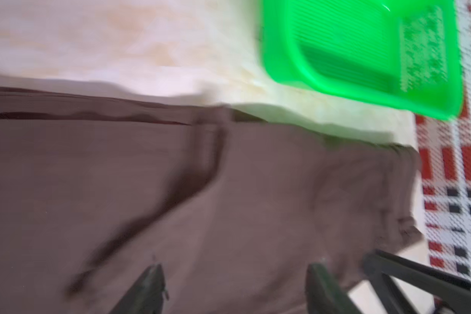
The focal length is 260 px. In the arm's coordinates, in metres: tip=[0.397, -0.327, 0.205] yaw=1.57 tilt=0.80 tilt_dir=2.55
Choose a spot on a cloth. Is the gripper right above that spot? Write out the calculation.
Cloth: at (29, 194)
Going straight down, the gripper lands at: (142, 219)
Offset right in the picture ≈ -0.089 m
Offset up in the picture ≈ 0.024 m
Picture right, in the arm's axes = (cos(yaw), sin(yaw)) = (cos(1.57), sin(1.57)) = (0.001, 1.000)
Picture up, in the arm's axes = (-sin(yaw), cos(yaw)) = (-1.000, 0.001)
Move = offset right × picture right + offset up × picture up = -0.089 × (0.001, 1.000) + 0.024 × (-1.000, 0.001) = (-0.024, -0.089) m
Goal = tip + move = (0.397, -0.327) + (-0.024, -0.089) = (0.373, -0.416) m
Length of the move = √((-0.024)² + (-0.089)²) = 0.092 m
Lined up (within 0.02 m)? 0.092 ≥ 0.02, so no
